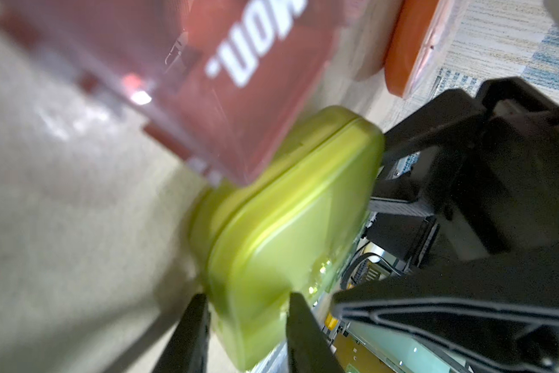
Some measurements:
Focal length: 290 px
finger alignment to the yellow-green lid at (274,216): 5 millimeters to the right / 42 millimeters up
